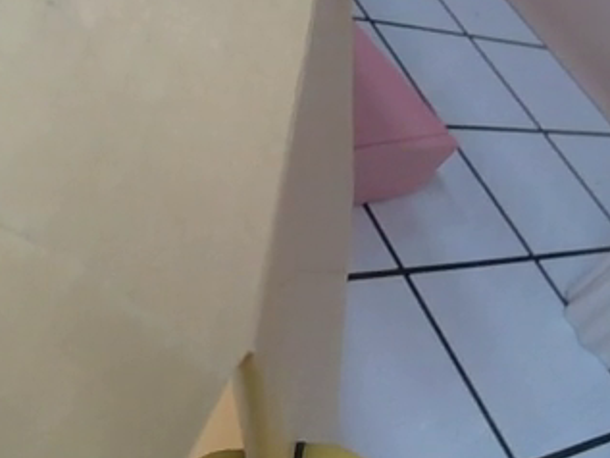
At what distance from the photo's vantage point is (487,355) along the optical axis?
1.151 ft

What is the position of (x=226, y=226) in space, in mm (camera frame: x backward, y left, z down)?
(-62, 6, 0)

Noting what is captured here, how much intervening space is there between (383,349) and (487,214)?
0.140 meters

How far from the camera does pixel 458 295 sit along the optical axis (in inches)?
14.53

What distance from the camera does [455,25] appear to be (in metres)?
0.579

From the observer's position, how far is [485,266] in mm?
395

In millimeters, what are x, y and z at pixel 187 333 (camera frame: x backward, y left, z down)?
(-56, 9, 8)

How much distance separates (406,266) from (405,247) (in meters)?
0.013

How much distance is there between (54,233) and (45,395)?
1.1 centimetres

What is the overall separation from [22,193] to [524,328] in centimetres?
35.5

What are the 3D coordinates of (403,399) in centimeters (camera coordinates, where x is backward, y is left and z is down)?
(-30.9, -3.9, 6.8)

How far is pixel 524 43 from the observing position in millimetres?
620

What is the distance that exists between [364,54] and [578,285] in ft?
0.540

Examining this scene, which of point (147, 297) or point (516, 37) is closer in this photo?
point (147, 297)

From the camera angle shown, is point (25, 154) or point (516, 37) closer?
point (25, 154)

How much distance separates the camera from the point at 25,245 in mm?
48

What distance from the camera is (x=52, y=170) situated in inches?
2.03

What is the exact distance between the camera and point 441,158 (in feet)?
1.247

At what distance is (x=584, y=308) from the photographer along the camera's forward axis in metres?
0.392

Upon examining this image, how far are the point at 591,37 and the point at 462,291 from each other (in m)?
0.374
